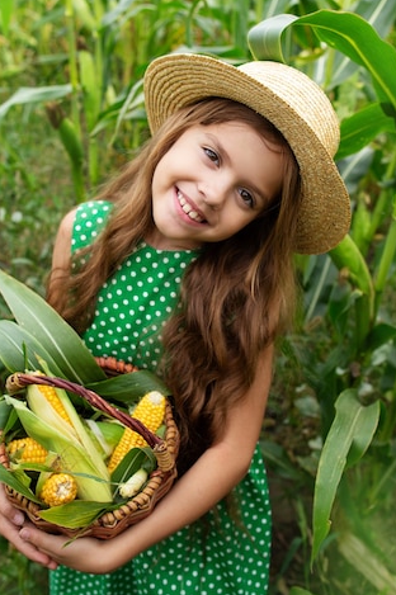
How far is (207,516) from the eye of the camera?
123cm

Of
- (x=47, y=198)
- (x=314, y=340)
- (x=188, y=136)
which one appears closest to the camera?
(x=188, y=136)

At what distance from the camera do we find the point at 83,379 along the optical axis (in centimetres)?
106

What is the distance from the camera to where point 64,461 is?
0.91 m

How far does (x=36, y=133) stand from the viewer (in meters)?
2.46

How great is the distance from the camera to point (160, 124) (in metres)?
1.16

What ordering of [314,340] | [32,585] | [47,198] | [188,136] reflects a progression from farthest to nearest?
[47,198] > [314,340] > [32,585] > [188,136]

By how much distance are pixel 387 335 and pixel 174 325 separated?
459 mm

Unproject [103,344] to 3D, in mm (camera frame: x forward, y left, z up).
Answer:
(1173, 174, -86)

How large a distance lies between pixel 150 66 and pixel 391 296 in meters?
1.30

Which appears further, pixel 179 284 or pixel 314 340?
pixel 314 340

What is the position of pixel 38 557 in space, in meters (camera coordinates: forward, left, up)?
(1.01, 0.25, -0.41)

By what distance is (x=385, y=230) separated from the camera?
2.33 meters

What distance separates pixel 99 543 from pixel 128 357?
12.8 inches

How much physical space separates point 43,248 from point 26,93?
53 centimetres

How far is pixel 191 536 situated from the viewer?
3.97 ft

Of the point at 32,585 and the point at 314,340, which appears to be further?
the point at 314,340

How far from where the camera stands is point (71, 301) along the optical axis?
1.19m

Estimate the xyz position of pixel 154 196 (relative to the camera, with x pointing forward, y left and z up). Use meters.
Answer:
(1.02, 0.07, 0.16)

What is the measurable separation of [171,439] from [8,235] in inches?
45.9

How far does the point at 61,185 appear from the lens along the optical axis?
230 cm

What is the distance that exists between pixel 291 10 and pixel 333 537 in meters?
1.22

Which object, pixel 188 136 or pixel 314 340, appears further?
pixel 314 340
